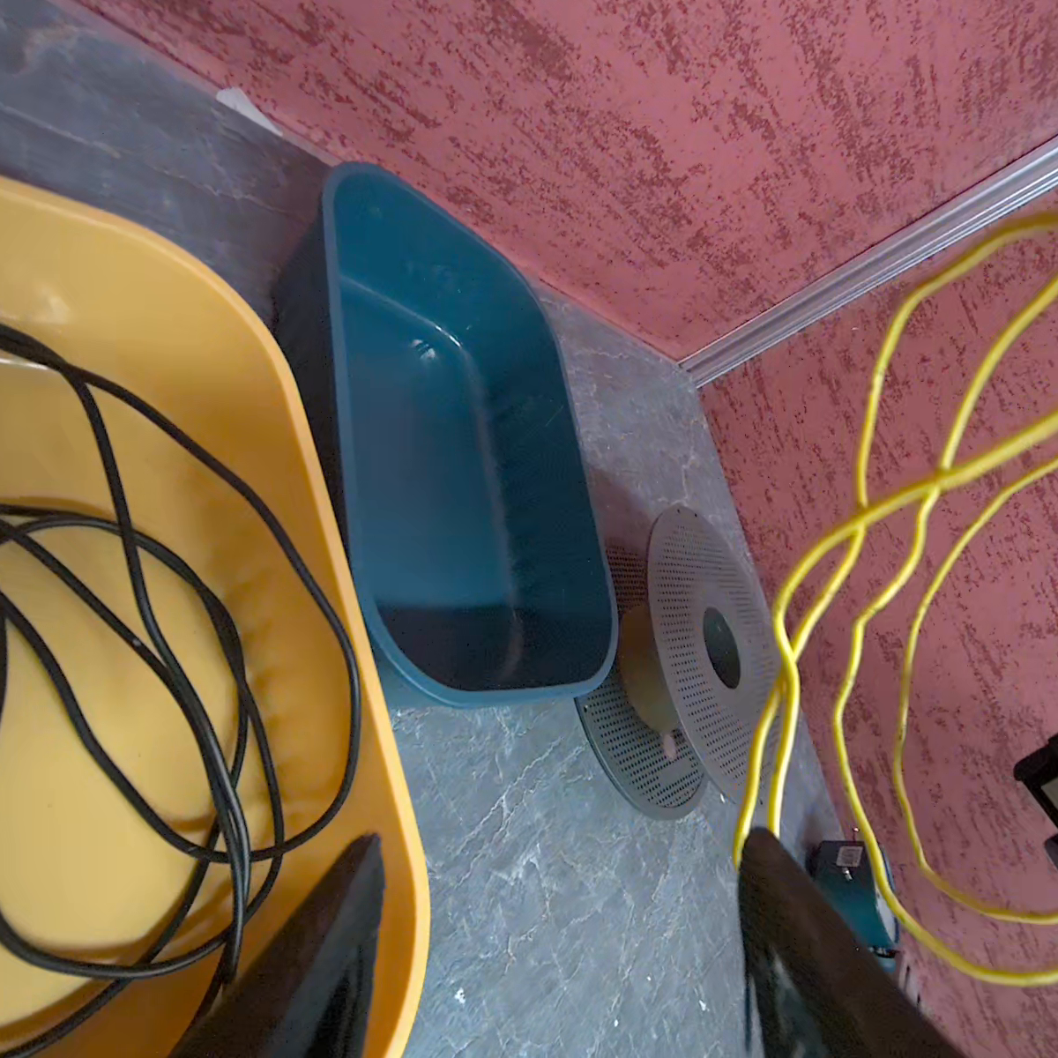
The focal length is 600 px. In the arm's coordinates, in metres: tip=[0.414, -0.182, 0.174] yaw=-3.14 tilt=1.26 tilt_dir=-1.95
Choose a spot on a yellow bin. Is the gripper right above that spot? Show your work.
Yellow bin: at (271, 367)
Spot straight below the gripper: (144, 922)
Offset right in the picture ≈ -0.039 m (measured parallel to the ground, though from here the point appears right of the landing spot)
Offset up in the picture ≈ 0.146 m
Picture right, in the arm's axes = (cos(yaw), sin(yaw)) = (cos(-3.14), sin(-3.14)) = (-1.000, -0.002)
Picture up, in the arm's axes = (-sin(yaw), cos(yaw)) = (0.002, -1.000)
Move = offset right × picture right + offset up × picture up = -0.039 × (-1.000, -0.002) + 0.146 × (0.002, -1.000) = (0.039, -0.146) m
New position = tip + move = (0.414, -0.182) + (0.039, -0.146) = (0.453, -0.328) m
Distance to move = √(0.039² + (-0.146)²) = 0.151 m
Lined up (within 0.02 m)? 0.151 ≥ 0.02, so no
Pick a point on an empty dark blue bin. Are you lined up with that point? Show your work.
Empty dark blue bin: at (454, 459)
Spot straight below the gripper: (144, 922)
Offset right in the picture ≈ 0.089 m
Offset up in the picture ≈ 0.227 m
Picture right, in the arm's axes = (cos(yaw), sin(yaw)) = (cos(-3.14), sin(-3.14)) = (-1.000, -0.002)
Picture up, in the arm's axes = (-sin(yaw), cos(yaw)) = (0.002, -1.000)
Move = offset right × picture right + offset up × picture up = 0.089 × (-1.000, -0.002) + 0.227 × (0.002, -1.000) = (-0.089, -0.227) m
New position = tip + move = (0.414, -0.182) + (-0.089, -0.227) = (0.325, -0.409) m
Distance to move = √((-0.089)² + (-0.227)²) = 0.244 m
Lined up (within 0.02 m)? 0.244 ≥ 0.02, so no
